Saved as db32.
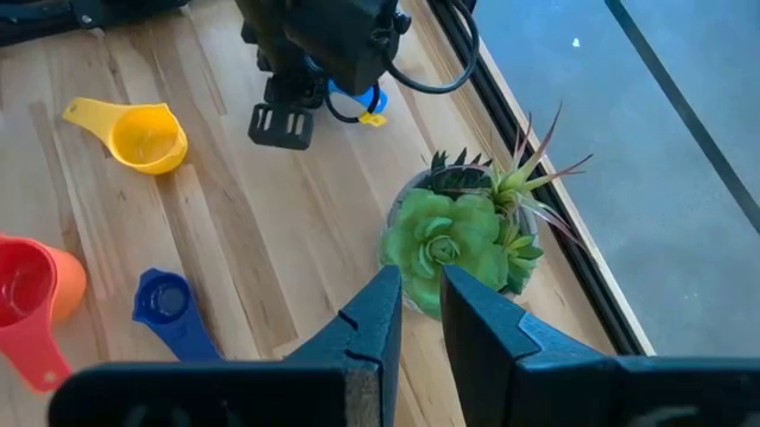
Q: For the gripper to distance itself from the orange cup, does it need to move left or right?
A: Right.
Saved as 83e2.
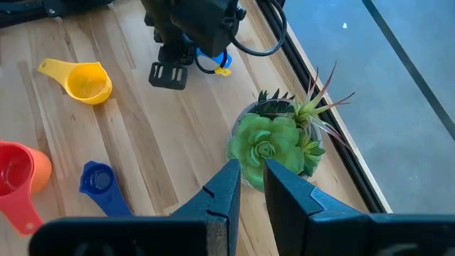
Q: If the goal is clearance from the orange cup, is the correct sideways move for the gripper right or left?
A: Right.
